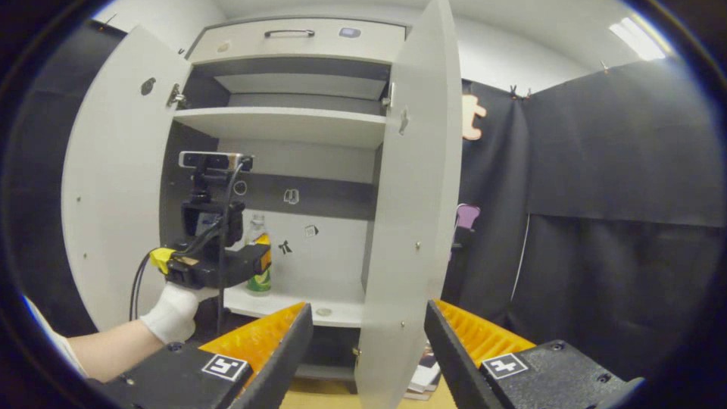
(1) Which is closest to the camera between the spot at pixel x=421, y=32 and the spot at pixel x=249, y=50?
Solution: spot at pixel x=421, y=32
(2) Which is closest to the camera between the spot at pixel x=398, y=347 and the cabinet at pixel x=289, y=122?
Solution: spot at pixel x=398, y=347
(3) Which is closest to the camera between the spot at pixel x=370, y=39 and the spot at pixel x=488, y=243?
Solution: spot at pixel x=370, y=39
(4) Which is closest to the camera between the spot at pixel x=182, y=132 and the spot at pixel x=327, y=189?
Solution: spot at pixel x=182, y=132
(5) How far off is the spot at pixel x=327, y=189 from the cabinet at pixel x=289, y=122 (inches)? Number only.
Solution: 10.1
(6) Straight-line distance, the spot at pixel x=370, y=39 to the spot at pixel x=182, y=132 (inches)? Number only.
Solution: 18.9
